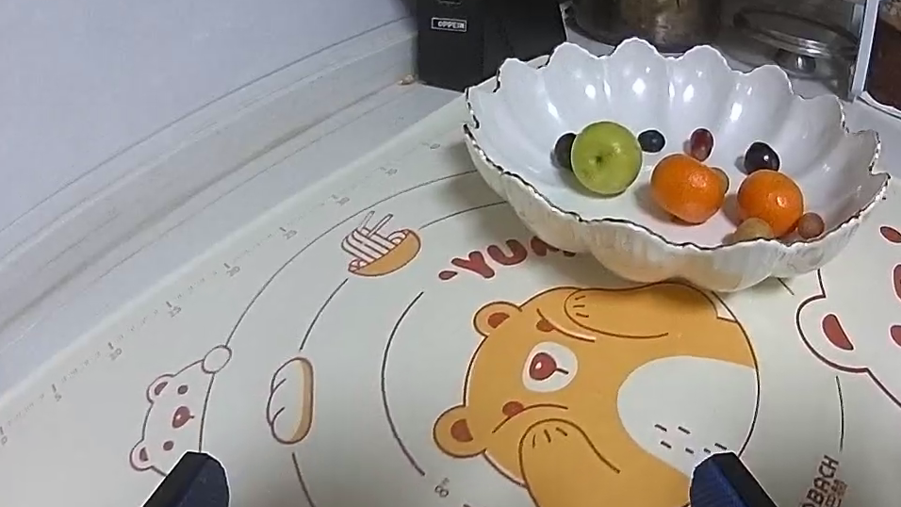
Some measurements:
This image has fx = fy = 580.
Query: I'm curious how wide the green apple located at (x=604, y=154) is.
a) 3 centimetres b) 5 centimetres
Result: b)
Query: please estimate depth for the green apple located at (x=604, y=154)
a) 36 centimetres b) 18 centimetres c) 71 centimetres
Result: a)
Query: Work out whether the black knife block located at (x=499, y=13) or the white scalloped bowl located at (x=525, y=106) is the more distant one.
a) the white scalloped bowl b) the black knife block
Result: b)
